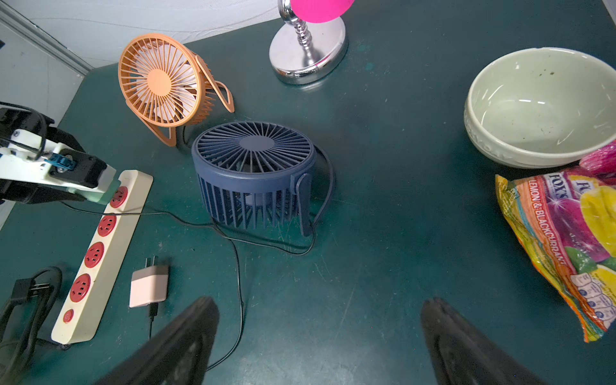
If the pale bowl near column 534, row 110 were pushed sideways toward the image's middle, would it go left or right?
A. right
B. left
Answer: B.
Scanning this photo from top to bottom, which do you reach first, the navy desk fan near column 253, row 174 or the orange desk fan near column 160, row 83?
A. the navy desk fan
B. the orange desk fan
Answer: B.
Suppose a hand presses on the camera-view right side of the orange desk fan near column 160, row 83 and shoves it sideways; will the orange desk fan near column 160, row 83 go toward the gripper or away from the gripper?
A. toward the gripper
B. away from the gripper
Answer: B.
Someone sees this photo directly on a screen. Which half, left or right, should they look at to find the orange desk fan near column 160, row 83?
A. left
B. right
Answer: A.
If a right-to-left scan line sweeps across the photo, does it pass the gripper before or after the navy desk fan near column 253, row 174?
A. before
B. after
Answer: A.
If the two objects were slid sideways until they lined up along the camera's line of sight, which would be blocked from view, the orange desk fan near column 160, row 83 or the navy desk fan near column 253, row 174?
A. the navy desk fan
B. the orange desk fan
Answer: B.
